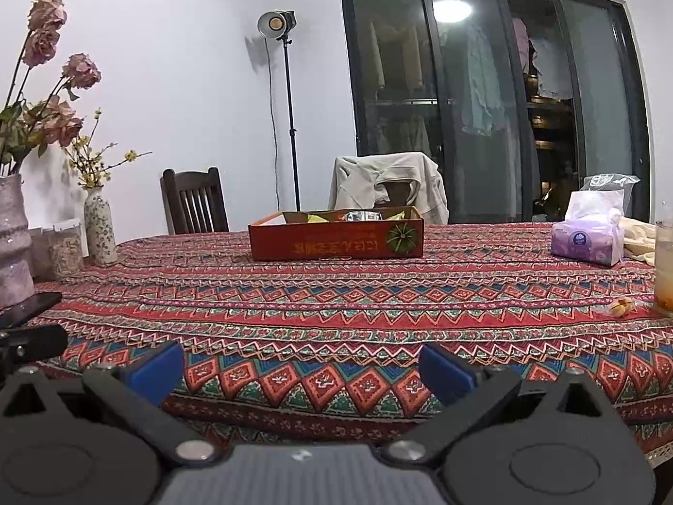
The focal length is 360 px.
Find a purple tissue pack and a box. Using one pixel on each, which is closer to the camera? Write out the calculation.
Purple tissue pack: at (586, 240), depth ≈ 48.4 cm
Box: at (284, 236), depth ≈ 67.2 cm
Comparison: 48.4 < 67.2
Closer to the camera: purple tissue pack
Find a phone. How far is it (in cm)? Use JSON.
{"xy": [23, 312], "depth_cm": 44.2}
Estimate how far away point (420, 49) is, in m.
2.076
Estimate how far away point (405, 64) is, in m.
2.131
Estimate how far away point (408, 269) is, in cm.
56.0
